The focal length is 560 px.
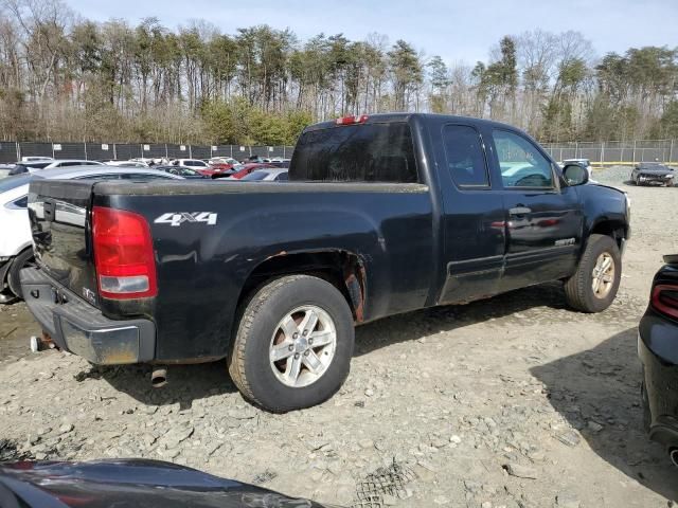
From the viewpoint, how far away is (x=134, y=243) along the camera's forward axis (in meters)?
2.84

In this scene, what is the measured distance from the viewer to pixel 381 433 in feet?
11.1

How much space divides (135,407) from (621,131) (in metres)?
83.2

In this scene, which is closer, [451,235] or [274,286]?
[274,286]

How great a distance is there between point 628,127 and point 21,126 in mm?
72098

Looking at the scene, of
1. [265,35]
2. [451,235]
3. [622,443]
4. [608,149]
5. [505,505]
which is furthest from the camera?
[265,35]

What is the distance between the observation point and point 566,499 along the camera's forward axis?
9.05 ft

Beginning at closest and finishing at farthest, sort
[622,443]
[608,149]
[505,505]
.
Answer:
[505,505] < [622,443] < [608,149]

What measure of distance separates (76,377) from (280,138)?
63087 mm

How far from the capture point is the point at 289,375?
352 cm

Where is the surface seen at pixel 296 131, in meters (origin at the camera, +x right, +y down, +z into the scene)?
(-5.20, -14.82, 67.44)

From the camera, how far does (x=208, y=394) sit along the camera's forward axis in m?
3.89

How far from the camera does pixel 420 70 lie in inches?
3130

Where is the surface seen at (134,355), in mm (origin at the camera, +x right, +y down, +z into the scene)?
(-1085, 535, 2945)

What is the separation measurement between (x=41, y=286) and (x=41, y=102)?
191ft

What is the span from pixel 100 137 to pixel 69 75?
12.7 metres

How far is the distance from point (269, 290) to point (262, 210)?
1.66 ft

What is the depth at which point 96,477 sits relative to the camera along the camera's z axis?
5.52 feet

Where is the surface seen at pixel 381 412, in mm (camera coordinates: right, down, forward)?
(281, 1037, 3645)

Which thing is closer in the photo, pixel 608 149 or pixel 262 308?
pixel 262 308

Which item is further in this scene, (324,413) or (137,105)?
(137,105)

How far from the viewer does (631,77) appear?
261 ft

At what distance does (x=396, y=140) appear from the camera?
14.4 feet
